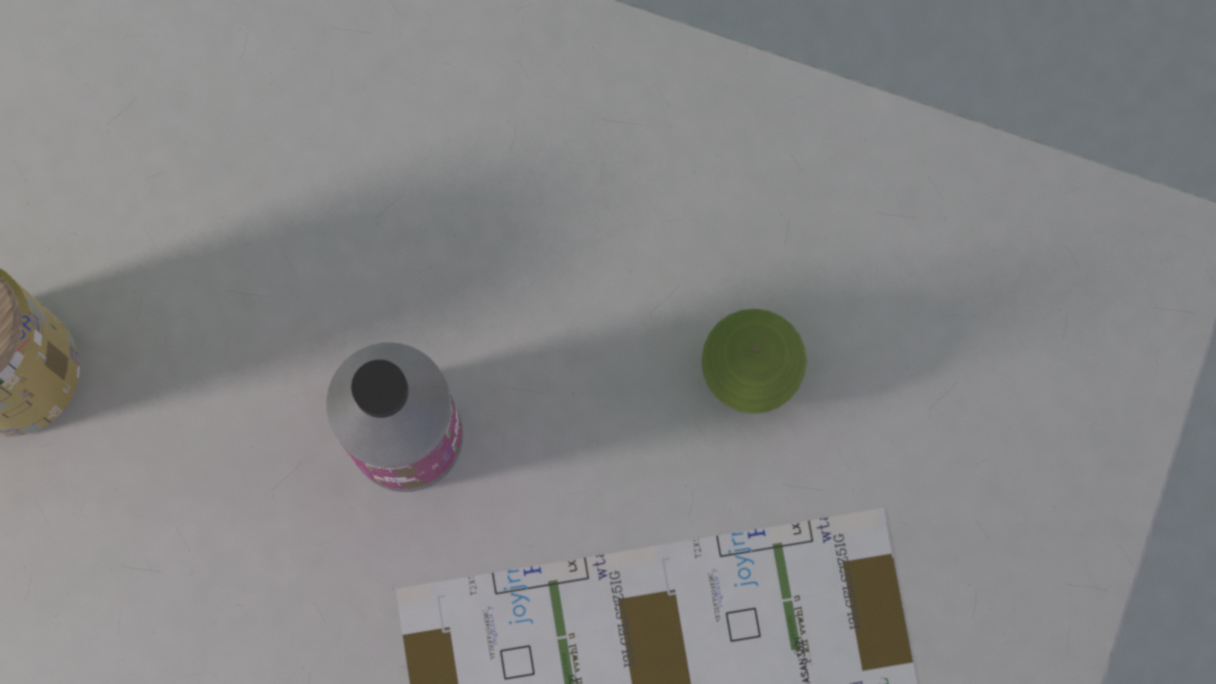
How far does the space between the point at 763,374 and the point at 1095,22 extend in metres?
0.875

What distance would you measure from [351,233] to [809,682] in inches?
15.36

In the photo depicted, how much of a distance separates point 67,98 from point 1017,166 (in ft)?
1.940

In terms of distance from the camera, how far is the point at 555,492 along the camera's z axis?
1491 millimetres

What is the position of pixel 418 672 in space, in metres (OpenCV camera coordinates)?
(-0.113, 0.196, 1.471)

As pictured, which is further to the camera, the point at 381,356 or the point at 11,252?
the point at 11,252

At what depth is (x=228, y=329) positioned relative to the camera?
4.962 ft

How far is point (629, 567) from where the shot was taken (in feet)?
4.862

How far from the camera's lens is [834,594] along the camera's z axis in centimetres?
147.8

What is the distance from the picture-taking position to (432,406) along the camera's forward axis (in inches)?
53.94

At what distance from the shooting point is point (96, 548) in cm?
148.7

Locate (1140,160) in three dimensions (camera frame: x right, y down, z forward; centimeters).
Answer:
(46.7, -15.9, 217.0)

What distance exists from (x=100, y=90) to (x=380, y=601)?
366mm

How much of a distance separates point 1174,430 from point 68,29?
0.726 metres

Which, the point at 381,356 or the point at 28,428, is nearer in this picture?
the point at 381,356

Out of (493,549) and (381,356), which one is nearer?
(381,356)

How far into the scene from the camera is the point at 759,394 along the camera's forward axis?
1.453m

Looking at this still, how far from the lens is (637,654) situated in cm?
147.2

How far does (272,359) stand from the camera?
4.949 feet

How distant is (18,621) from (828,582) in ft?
1.590

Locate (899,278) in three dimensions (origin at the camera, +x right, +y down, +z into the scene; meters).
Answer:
(0.178, -0.039, 1.516)
